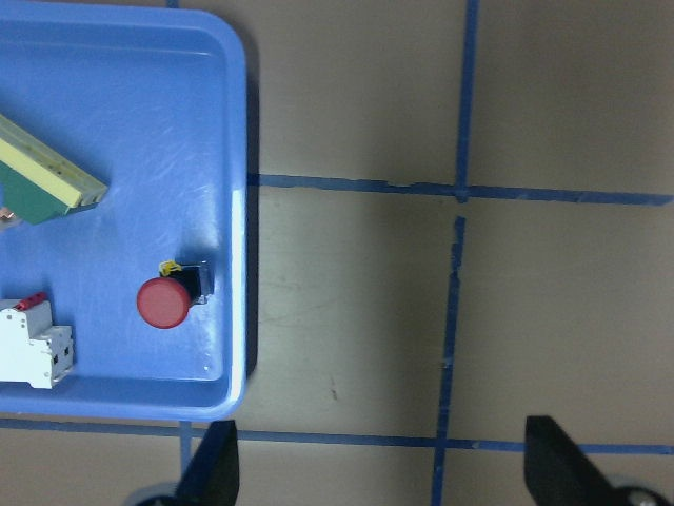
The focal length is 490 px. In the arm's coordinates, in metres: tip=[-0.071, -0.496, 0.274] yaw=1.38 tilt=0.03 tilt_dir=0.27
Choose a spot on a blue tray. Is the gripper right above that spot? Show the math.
Blue tray: at (134, 92)
Spot straight below the gripper: (352, 276)
Error right in the picture ≈ -0.174 m
Error up in the picture ≈ 0.160 m
Picture right, in the arm's axes = (cos(yaw), sin(yaw)) = (cos(1.38), sin(1.38)) = (0.190, 0.982)
Picture up, in the arm's axes = (-sin(yaw), cos(yaw)) = (-0.982, 0.190)
Move = error right × picture right + error up × picture up = -0.174 × (0.190, 0.982) + 0.160 × (-0.982, 0.190) = (-0.190, -0.140) m
Target = tip + move = (-0.071, -0.496) + (-0.190, -0.140) = (-0.261, -0.636) m
Length of the move = √((-0.190)² + (-0.140)²) = 0.236 m
Lined up (within 0.02 m)? 0.236 ≥ 0.02, so no
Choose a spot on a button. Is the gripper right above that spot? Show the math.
Button: at (162, 300)
Spot straight below the gripper: (352, 276)
Error right in the picture ≈ -0.140 m
Error up in the picture ≈ 0.001 m
Picture right, in the arm's axes = (cos(yaw), sin(yaw)) = (cos(1.38), sin(1.38)) = (0.190, 0.982)
Picture up, in the arm's axes = (-sin(yaw), cos(yaw)) = (-0.982, 0.190)
Move = error right × picture right + error up × picture up = -0.140 × (0.190, 0.982) + 0.001 × (-0.982, 0.190) = (-0.028, -0.137) m
Target = tip + move = (-0.071, -0.496) + (-0.028, -0.137) = (-0.099, -0.633) m
Length of the move = √((-0.028)² + (-0.137)²) = 0.140 m
Lined up (within 0.02 m)? 0.140 ≥ 0.02, so no
